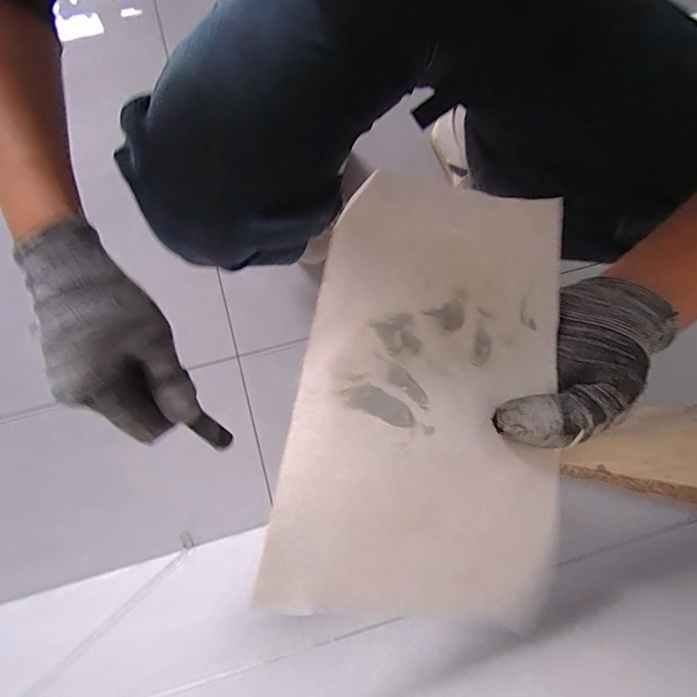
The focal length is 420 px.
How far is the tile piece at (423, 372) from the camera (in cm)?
20.6
